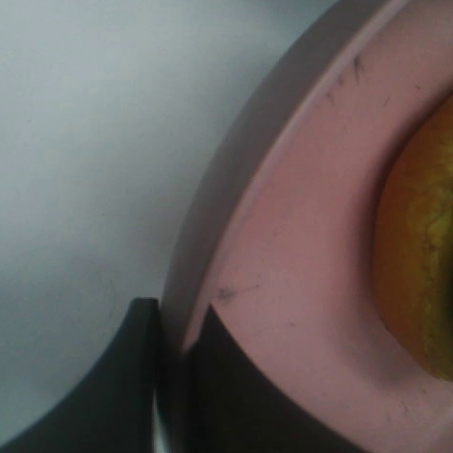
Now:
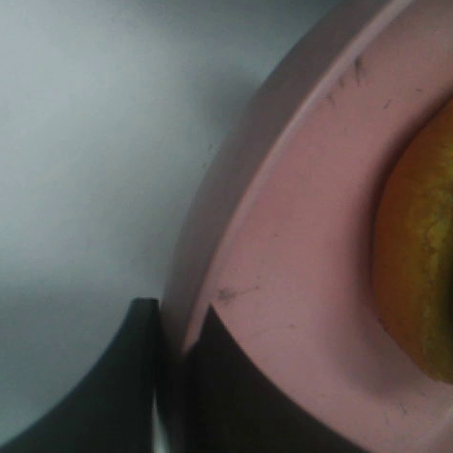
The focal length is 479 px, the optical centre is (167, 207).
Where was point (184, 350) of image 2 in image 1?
on the gripper
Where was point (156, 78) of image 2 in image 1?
[278, 53]
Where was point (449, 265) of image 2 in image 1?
moved
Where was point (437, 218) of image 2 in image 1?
moved
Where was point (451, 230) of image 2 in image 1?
moved
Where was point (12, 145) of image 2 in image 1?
[156, 116]
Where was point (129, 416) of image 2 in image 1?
on the gripper
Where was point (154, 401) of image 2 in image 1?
on the gripper
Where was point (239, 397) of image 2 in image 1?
on the gripper
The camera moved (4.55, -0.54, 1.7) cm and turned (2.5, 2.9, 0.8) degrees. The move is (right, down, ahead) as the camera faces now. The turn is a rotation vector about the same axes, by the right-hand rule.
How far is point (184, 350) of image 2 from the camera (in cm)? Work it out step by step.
Match in image 1: it moves with the camera, so can't triangulate
Depth by eye ≈ 9.5 cm
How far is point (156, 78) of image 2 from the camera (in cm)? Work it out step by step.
Match in image 1: (278, 53)
Lens distortion: small
With the camera's turn undone = (278, 53) rotated by (-2.5, -2.9, -0.8) degrees = (250, 76)
Parallax in x = 250 - 156 = 94 px
Pixels from centre = 250 - 167 = 83 px
Depth = (focal length * move right - pixels from centre * move ahead) / parallax = (479 * 4.55 - 83 * 1.7) / 94 = (2179.45 - 141.1) / 94 = 2038.35 / 94 = 21.7 cm
